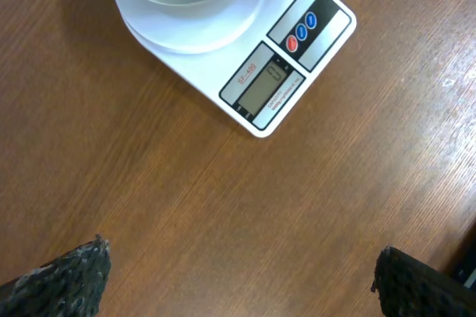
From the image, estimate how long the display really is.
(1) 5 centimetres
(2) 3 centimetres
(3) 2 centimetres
1
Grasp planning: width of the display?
2 centimetres
